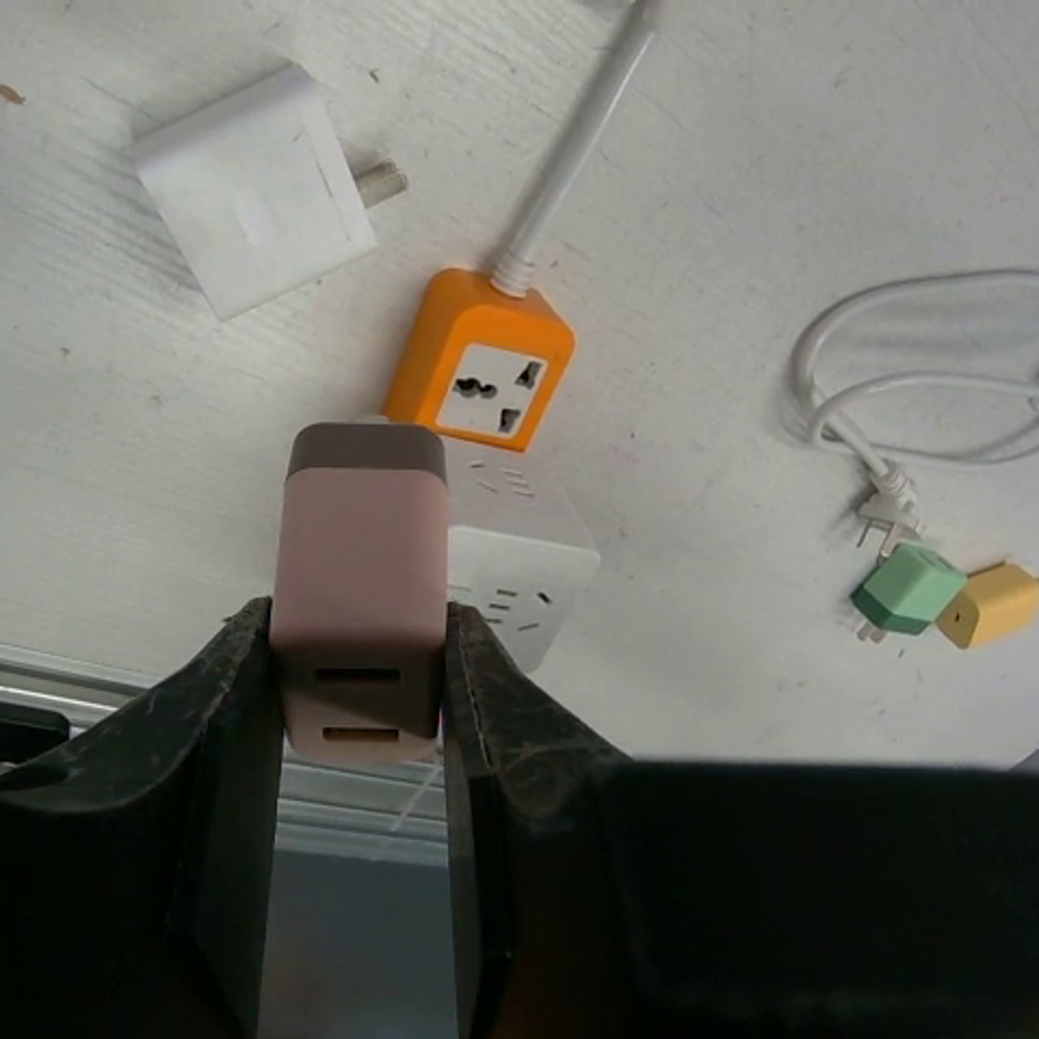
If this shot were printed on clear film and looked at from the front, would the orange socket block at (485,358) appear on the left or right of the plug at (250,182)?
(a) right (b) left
a
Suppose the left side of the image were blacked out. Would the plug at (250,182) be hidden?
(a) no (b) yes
b
